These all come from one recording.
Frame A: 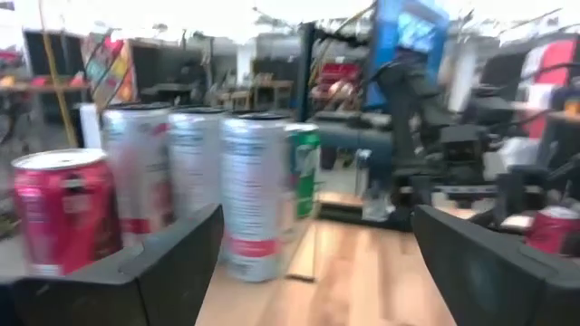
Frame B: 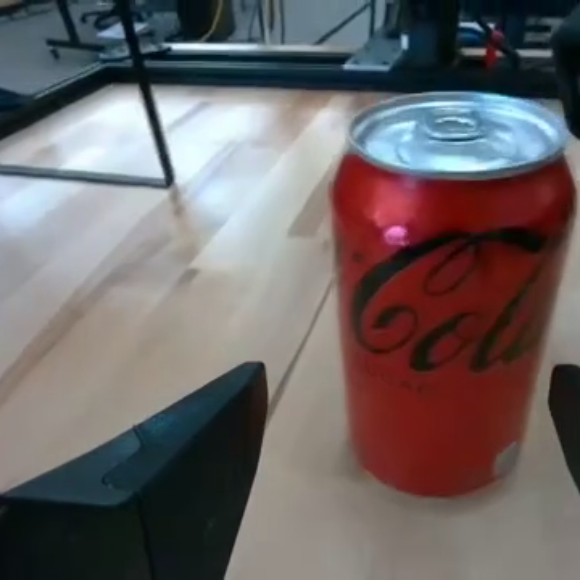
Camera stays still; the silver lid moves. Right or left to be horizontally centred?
left
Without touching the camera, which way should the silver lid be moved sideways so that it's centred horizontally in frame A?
right
